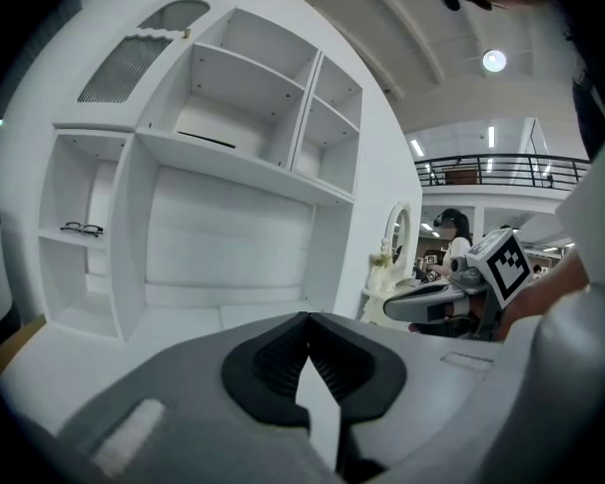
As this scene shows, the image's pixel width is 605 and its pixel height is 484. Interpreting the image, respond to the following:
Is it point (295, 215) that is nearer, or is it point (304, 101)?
point (304, 101)

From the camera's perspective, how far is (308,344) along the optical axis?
0.10 meters

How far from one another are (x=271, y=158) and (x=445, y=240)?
24.573ft

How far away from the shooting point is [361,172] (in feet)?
3.10

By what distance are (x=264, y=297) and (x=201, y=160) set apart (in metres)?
0.58

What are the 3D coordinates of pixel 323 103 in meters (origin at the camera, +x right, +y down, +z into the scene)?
(0.075, -0.502, 0.425)

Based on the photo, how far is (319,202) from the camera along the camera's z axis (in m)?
0.66

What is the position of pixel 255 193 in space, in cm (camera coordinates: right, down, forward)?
(-19.7, -20.3, 59.5)

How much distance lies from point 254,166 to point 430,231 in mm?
7037

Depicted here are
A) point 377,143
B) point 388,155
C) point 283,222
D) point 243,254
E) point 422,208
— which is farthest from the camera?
point 422,208

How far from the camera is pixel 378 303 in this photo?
1.03m

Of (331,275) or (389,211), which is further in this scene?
(389,211)

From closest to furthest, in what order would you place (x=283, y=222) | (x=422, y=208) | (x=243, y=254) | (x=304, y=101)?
1. (x=304, y=101)
2. (x=243, y=254)
3. (x=283, y=222)
4. (x=422, y=208)

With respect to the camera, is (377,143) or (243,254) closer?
(243,254)

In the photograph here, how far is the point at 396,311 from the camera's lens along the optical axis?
17.6cm

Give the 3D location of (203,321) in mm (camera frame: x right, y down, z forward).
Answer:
(-340, 275, 431)

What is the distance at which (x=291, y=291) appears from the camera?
731mm

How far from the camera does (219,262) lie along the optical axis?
0.55 meters

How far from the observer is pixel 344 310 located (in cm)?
104.4

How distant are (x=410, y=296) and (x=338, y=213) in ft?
1.57

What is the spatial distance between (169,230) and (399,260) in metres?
1.90

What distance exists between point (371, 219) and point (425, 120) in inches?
181.93

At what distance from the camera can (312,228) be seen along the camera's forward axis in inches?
29.93
